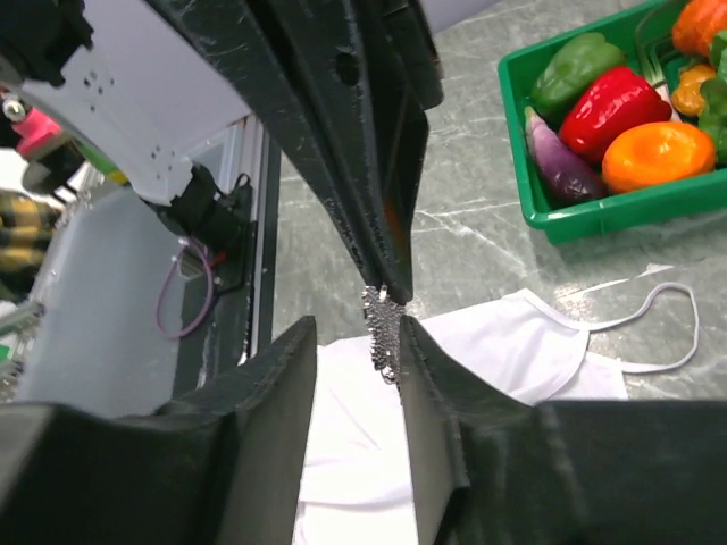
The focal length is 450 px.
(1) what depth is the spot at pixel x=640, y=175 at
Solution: 38.1 centimeters
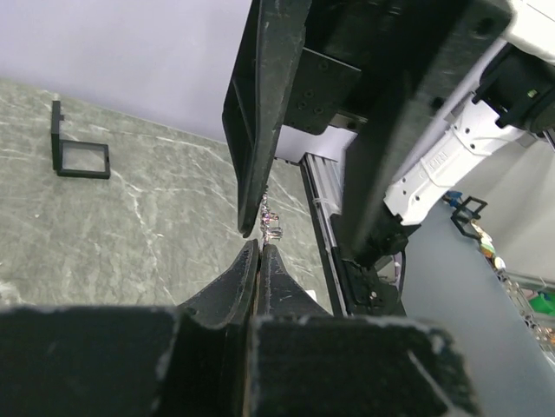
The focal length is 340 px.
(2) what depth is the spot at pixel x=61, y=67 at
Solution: 59.5 centimeters
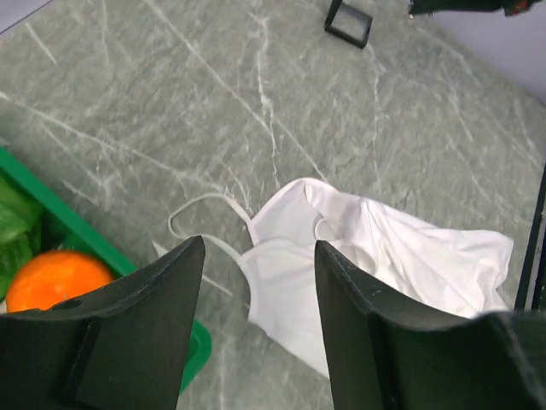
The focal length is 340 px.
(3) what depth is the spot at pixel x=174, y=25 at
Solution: 43.8 centimeters
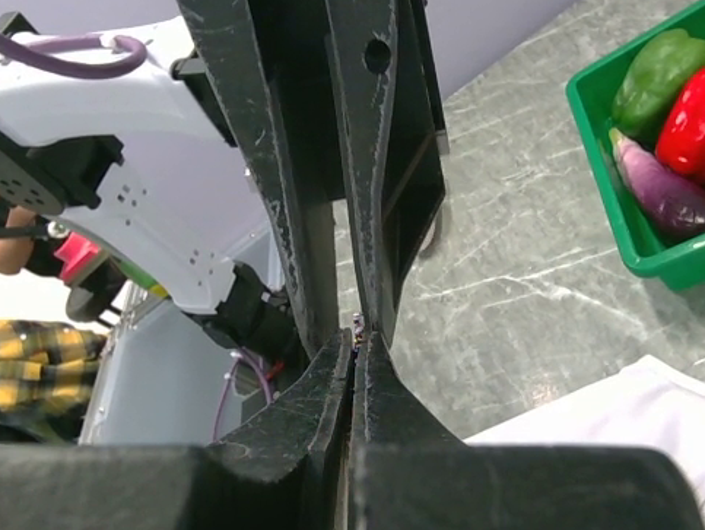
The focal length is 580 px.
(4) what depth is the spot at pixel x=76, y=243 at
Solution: 153.9 centimeters
